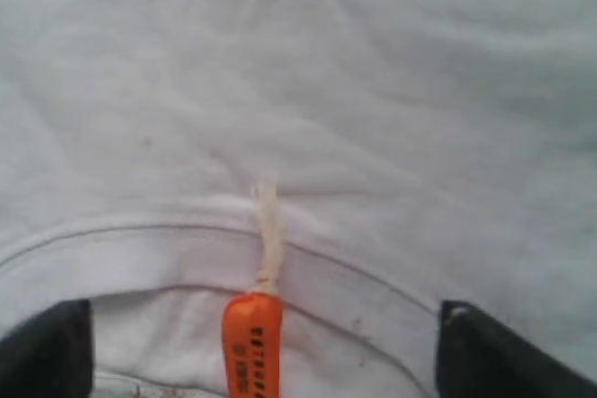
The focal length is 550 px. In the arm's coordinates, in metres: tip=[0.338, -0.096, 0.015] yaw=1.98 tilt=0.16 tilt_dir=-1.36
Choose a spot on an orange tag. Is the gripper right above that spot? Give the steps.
Orange tag: at (251, 356)
Spot straight below the gripper: (273, 326)
Gap right in the picture ≈ -0.005 m
Gap up in the picture ≈ -0.010 m
Picture right, in the arm's axes = (cos(yaw), sin(yaw)) = (cos(1.98), sin(1.98)) = (-0.398, 0.917)
Picture up, in the arm's axes = (-sin(yaw), cos(yaw)) = (-0.917, -0.398)
Move = gap right * picture right + gap up * picture up = -0.005 * (-0.398, 0.917) + (-0.010) * (-0.917, -0.398) = (0.011, -0.001) m
Target = tip + move = (0.338, -0.096) + (0.011, -0.001) = (0.349, -0.097) m
Distance to move = sqrt(0.011^2 + (-0.001)^2) = 0.011 m
Lined up (within 0.02 m)? 0.011 < 0.02, so yes
